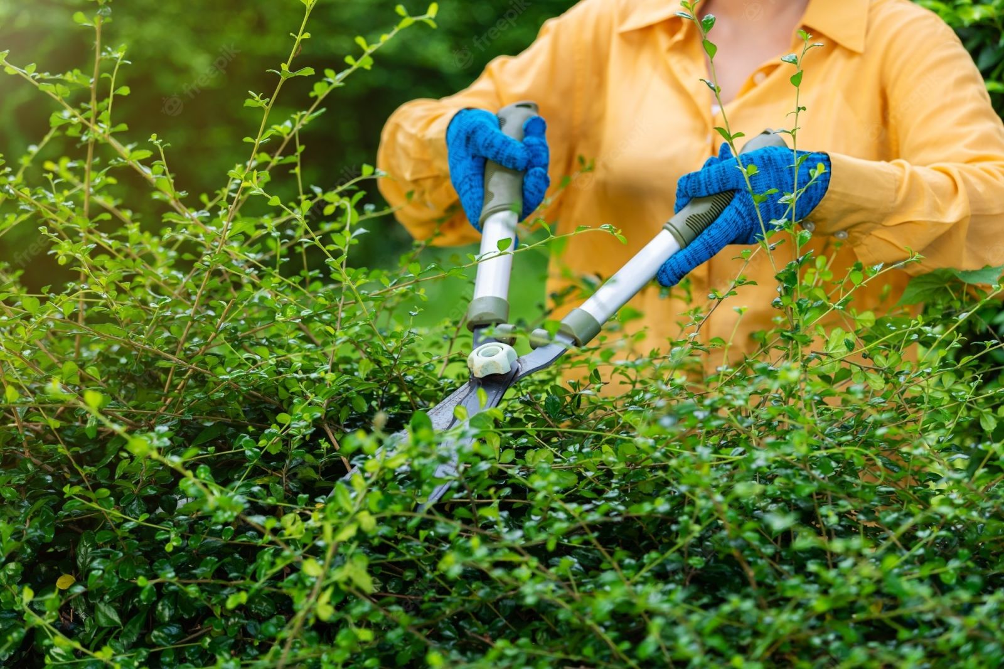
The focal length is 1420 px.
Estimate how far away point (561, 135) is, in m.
1.501
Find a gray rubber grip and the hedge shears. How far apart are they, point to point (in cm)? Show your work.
Gray rubber grip: pixel (502, 176), depth ≈ 126.6 cm
Hedge shears: pixel (496, 297), depth ≈ 110.7 cm
Difference in the image plane ≈ 11.2 cm
Depth difference = 126.6 − 110.7 = 15.9 cm
Total distance = √(difference in the image plane² + depth difference²) = √(11.2² + 15.9²) = 19.4 cm
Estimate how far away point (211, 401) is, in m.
1.038
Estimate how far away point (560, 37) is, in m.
1.473
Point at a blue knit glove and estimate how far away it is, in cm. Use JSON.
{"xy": [743, 203], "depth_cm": 116.7}
